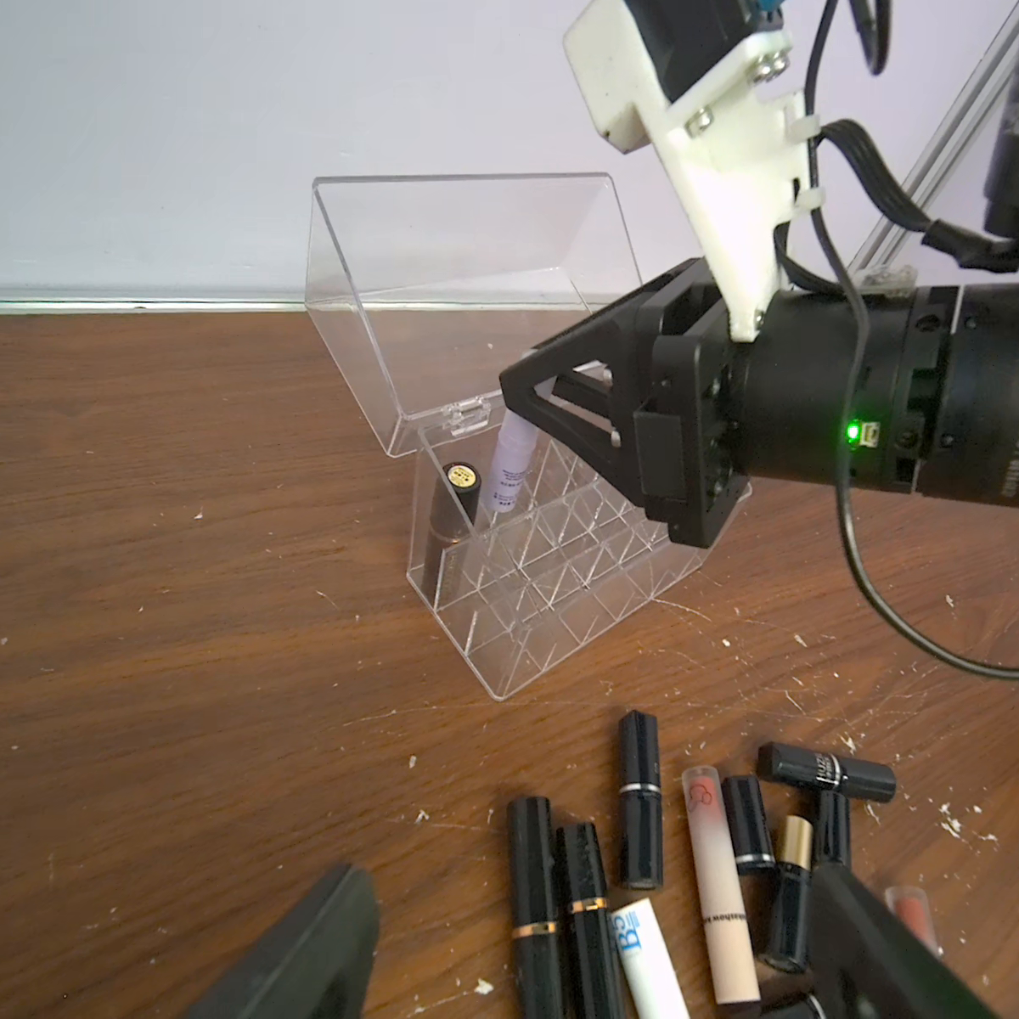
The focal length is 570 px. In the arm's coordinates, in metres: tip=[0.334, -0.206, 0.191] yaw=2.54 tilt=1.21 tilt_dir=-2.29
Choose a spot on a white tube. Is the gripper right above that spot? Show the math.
White tube: pixel (508, 467)
Spot straight below the gripper: (451, 1002)
Gap right in the image ≈ -0.012 m (as if seen from straight overhead; perspective puts the point's pixel right of the landing spot)
Gap up in the image ≈ 0.192 m
Image right, in the arm's axes = (cos(yaw), sin(yaw)) = (cos(2.54), sin(2.54)) = (-0.824, 0.566)
Image up, in the arm's axes = (-sin(yaw), cos(yaw)) = (-0.566, -0.824)
Move = gap right · image right + gap up · image up = -0.012 · (-0.824, 0.566) + 0.192 · (-0.566, -0.824) = (-0.099, -0.165) m
Goal = tip + move = (0.334, -0.206) + (-0.099, -0.165) = (0.235, -0.371) m
Distance to move = √((-0.099)² + (-0.165)²) = 0.192 m
Lined up (within 0.02 m)? 0.192 ≥ 0.02, so no
